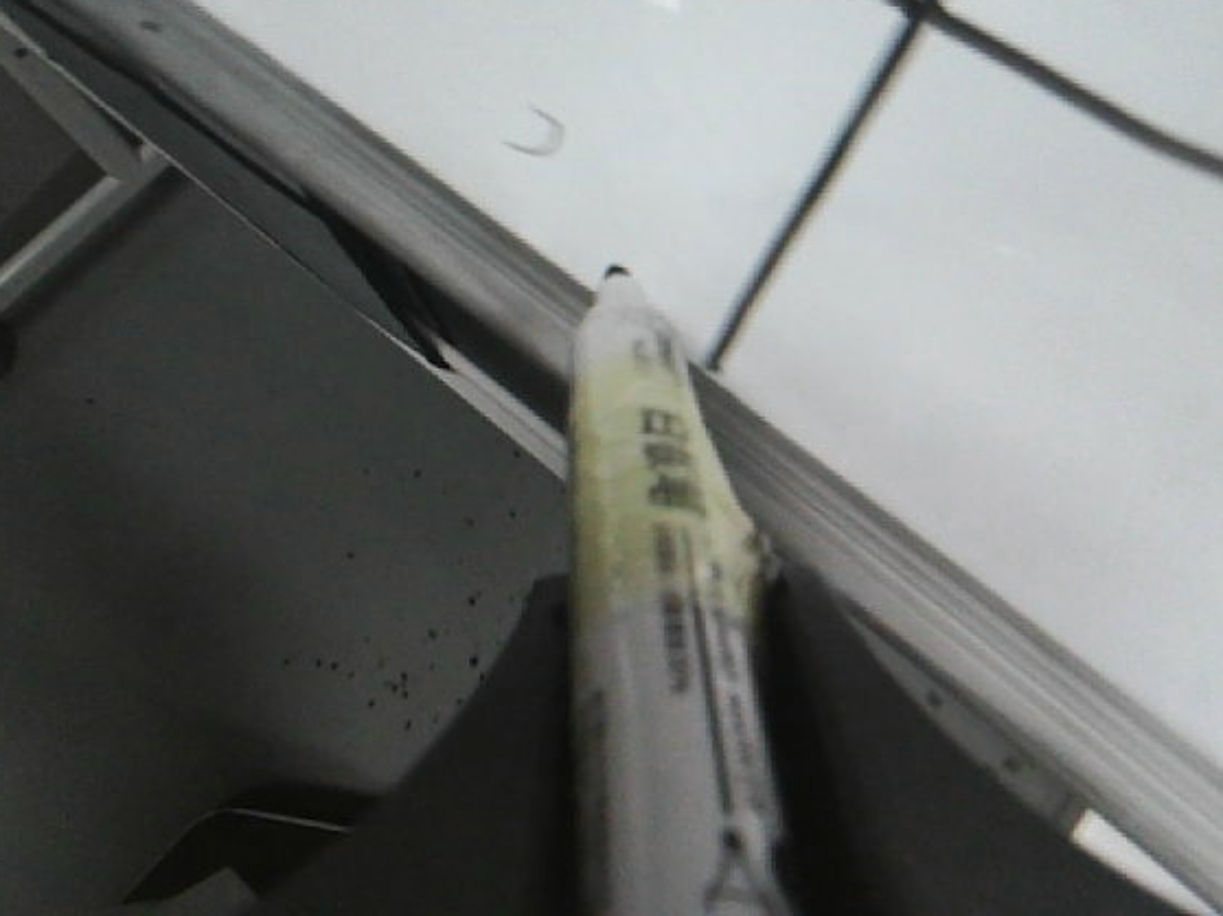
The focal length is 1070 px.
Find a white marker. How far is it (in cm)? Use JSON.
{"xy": [678, 805], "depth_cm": 7.9}
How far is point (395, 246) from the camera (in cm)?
23.4
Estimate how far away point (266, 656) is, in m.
1.11
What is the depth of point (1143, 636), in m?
0.18
